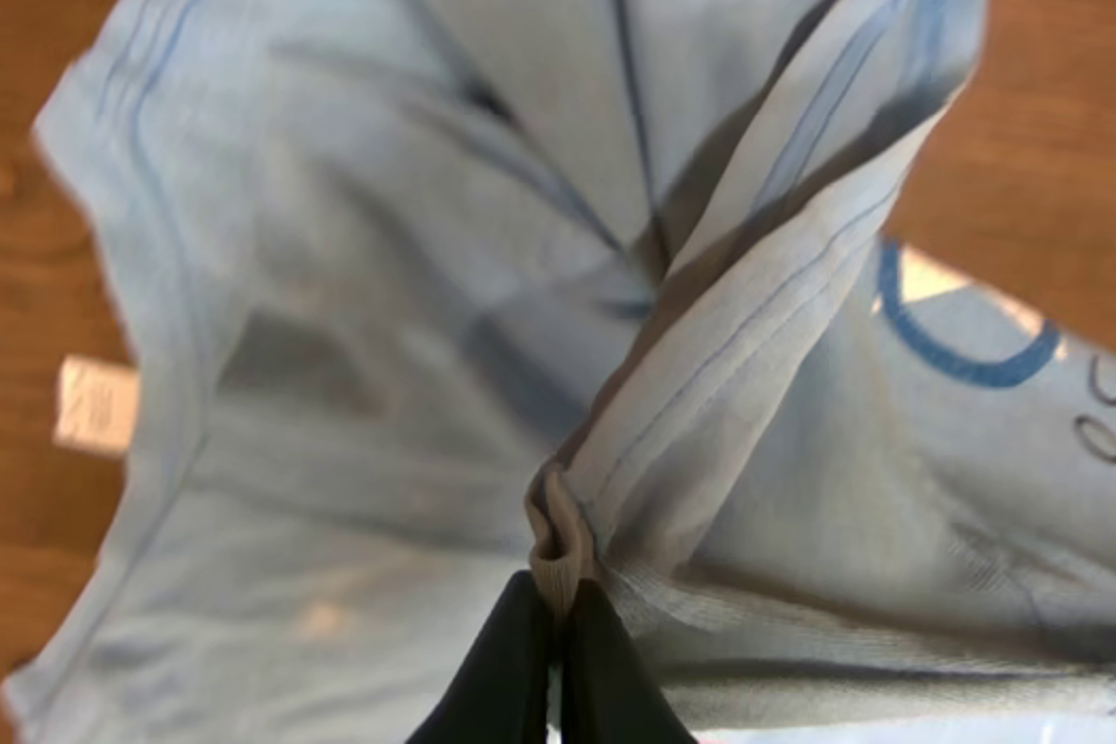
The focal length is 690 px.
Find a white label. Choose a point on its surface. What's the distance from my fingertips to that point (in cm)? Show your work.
Where the fingertips would meet: at (553, 607), depth ≈ 9.5 cm
White label: at (96, 383), depth ≈ 20.6 cm
Forward = object depth - fingertip depth = 20.6 - 9.5 = 11.1 cm
Right of the fingertips ≈ -13.8 cm
Down from the fingertips ≈ -2.8 cm
Total distance = √(forward² + right² + down²) = √(11.1² + (-13.8)² + (-2.8)²) = 17.9 cm
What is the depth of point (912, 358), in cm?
19.2
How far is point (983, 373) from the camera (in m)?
0.194
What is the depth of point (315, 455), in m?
0.211
